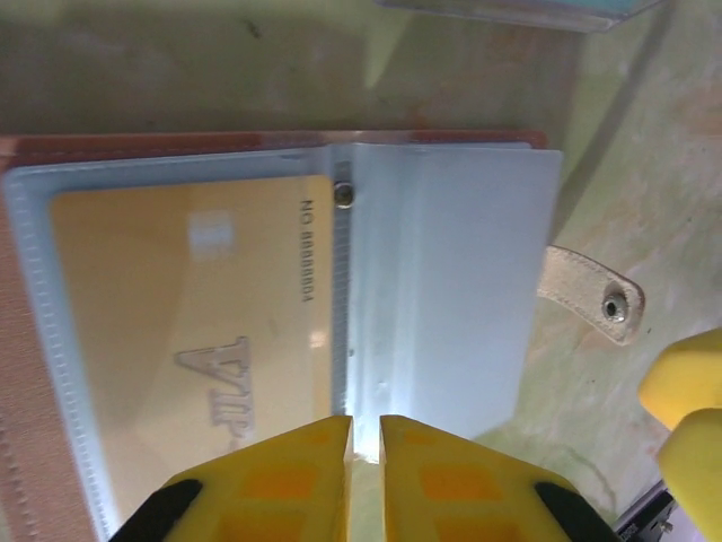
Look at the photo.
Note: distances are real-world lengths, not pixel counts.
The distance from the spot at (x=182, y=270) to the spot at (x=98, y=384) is 1 in.
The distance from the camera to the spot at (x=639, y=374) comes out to 12 in.
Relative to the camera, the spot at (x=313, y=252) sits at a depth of 4 in.
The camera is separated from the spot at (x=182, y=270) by 3 in.
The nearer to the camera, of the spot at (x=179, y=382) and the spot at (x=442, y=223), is the spot at (x=179, y=382).
